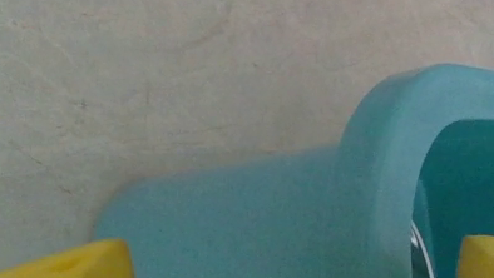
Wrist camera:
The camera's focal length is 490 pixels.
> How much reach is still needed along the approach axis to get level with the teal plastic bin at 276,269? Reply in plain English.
Looking down the gripper's axis, the fingertips are behind the teal plastic bin at 276,269 by 3.8 centimetres.
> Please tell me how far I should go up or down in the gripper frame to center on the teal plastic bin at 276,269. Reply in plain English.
The gripper-frame vertical offset from the gripper line to the teal plastic bin at 276,269 comes out to 4.2 centimetres down.
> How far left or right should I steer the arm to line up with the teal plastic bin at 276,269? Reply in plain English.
Centering the tool tip on the teal plastic bin at 276,269 calls for a sideways translation of 0.5 centimetres left.
